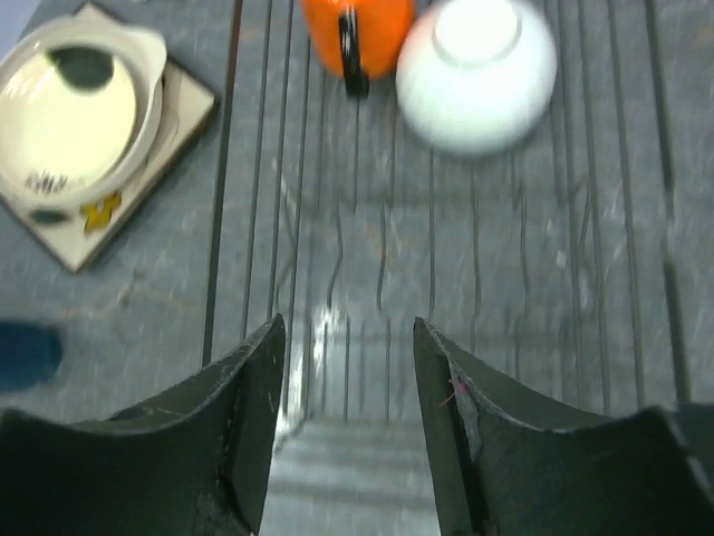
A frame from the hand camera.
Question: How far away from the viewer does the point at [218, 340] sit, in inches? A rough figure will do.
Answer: 15 in

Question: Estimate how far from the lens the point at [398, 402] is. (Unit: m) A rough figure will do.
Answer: 0.33 m

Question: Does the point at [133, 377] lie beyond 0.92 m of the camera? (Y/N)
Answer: N

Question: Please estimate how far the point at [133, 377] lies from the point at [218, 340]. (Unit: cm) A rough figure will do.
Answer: 8 cm

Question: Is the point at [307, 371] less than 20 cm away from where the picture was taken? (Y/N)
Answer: N

